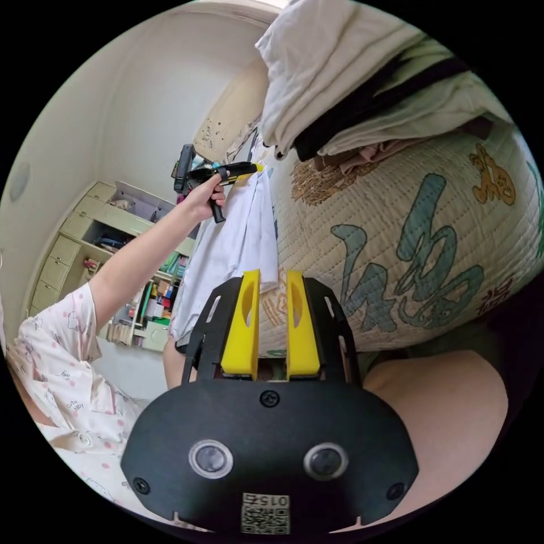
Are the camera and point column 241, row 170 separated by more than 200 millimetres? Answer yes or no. yes
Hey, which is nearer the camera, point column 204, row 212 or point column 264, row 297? point column 264, row 297
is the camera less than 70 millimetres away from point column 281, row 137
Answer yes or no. no
